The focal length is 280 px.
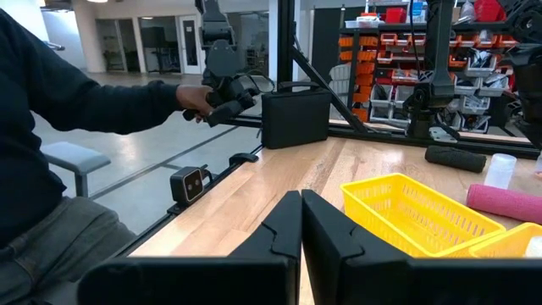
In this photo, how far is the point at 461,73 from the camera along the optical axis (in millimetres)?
1946

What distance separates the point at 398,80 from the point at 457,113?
0.503m

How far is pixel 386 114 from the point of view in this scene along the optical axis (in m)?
2.366

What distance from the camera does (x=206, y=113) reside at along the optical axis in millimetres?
531

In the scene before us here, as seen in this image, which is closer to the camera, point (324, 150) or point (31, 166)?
point (31, 166)

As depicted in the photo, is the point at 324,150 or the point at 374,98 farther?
the point at 374,98

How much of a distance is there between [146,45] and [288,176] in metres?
5.197

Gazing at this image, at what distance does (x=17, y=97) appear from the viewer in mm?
406

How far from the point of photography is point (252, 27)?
4.477 metres

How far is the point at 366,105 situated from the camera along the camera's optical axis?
2.511m

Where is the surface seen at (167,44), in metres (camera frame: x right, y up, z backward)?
(-1.837, 1.909, -4.779)

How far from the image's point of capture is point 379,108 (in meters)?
2.384

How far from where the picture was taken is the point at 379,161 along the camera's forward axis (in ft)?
2.033

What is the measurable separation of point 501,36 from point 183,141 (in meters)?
2.745

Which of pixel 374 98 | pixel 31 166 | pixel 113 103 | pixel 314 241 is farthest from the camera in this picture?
pixel 374 98

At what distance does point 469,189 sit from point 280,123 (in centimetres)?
40.2

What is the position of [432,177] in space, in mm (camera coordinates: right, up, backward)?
(323, -48, -549)

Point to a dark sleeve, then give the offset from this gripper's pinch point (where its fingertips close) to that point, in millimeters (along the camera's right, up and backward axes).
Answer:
[76, 93], offset (-373, 129, -394)
